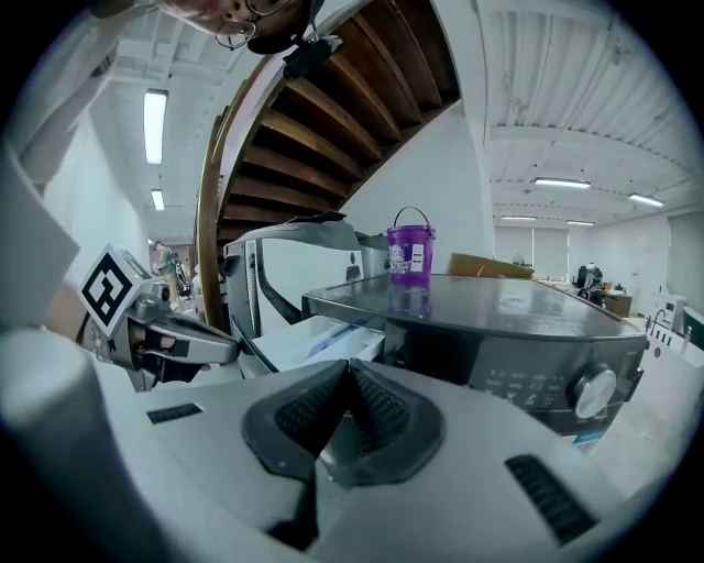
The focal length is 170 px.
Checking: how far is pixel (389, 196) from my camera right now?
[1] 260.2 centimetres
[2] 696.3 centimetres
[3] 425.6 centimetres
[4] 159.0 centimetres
[4]
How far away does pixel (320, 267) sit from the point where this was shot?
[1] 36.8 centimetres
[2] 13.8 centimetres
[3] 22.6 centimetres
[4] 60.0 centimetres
[4]
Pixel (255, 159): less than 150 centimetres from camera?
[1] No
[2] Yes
[2]
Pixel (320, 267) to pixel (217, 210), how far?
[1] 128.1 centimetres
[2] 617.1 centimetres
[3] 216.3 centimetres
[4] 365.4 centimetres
[1]
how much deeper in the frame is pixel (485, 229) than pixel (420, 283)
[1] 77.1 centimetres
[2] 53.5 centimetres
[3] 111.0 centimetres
[1]
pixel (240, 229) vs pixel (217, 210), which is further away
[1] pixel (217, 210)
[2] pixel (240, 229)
[2]
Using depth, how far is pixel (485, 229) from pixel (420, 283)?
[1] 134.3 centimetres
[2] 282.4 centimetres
[1]
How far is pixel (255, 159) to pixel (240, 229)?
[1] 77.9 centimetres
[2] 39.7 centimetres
[1]
